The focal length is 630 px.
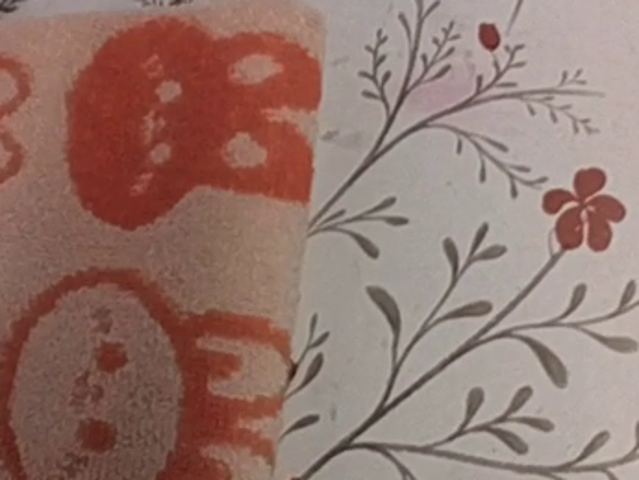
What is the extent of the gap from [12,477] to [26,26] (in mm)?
110

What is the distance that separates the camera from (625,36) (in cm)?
13.6

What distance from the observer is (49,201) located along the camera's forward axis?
128mm

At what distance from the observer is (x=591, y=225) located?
0.12 metres

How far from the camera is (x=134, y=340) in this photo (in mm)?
112

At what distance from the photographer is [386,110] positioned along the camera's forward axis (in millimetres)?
138

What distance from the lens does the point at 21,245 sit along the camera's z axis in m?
0.12

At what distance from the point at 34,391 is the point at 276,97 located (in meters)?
0.08

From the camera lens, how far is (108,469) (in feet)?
0.34

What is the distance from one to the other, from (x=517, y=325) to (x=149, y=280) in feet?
0.23

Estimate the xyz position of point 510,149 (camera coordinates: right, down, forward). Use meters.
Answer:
(0.041, -0.019, 0.130)

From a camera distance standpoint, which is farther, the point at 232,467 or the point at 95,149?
the point at 95,149

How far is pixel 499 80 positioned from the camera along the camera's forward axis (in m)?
0.14

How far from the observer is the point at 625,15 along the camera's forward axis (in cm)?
13.9

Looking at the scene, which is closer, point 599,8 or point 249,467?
point 249,467

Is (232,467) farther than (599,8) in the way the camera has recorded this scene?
No

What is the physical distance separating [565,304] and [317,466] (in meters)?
0.06

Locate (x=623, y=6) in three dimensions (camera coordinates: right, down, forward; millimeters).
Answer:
(77, -59, 140)

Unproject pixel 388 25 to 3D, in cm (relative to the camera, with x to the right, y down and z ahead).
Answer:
(1.7, -5.2, 14.7)

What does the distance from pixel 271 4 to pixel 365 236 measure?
60 mm

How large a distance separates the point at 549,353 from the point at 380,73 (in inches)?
2.85
